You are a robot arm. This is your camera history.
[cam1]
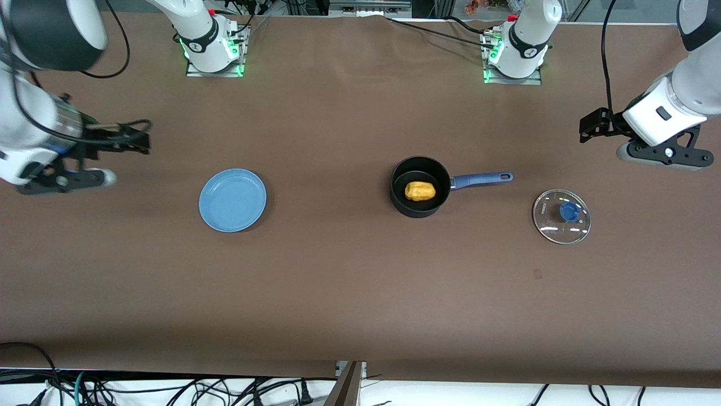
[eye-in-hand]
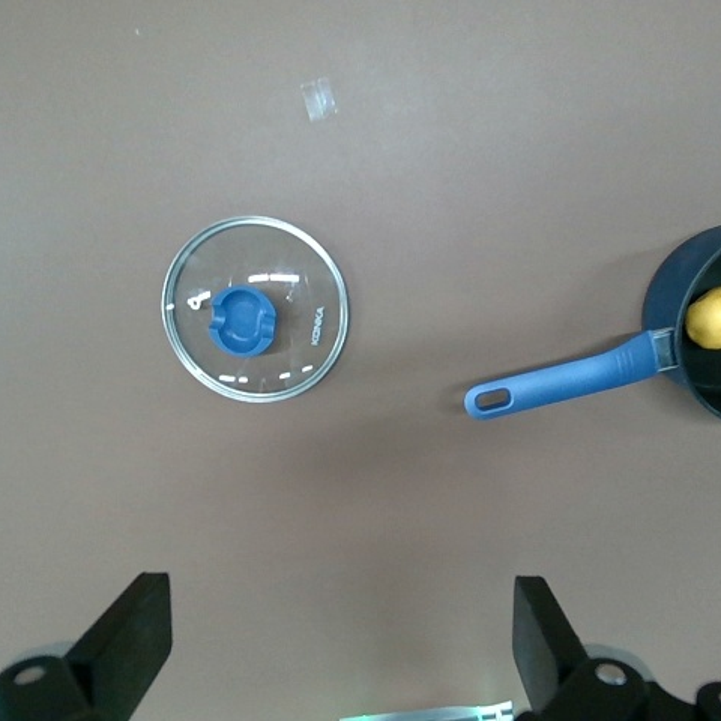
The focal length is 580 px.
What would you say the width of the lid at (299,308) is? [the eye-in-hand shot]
about 0.173 m

